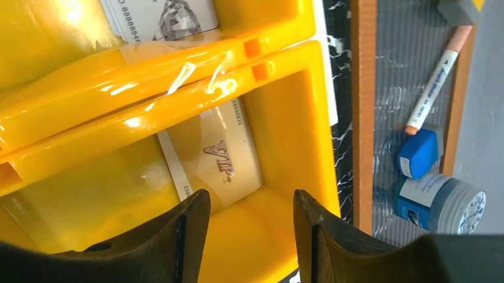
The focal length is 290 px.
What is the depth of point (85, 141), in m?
0.089
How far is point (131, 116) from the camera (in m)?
0.094
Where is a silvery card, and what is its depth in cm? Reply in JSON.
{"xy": [162, 16], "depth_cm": 15.3}
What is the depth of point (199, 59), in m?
0.101
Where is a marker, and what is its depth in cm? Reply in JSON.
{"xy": [436, 82], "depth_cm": 28.8}
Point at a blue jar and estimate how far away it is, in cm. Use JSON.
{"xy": [440, 202], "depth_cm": 28.8}
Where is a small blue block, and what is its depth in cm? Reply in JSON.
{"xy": [419, 152], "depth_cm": 29.2}
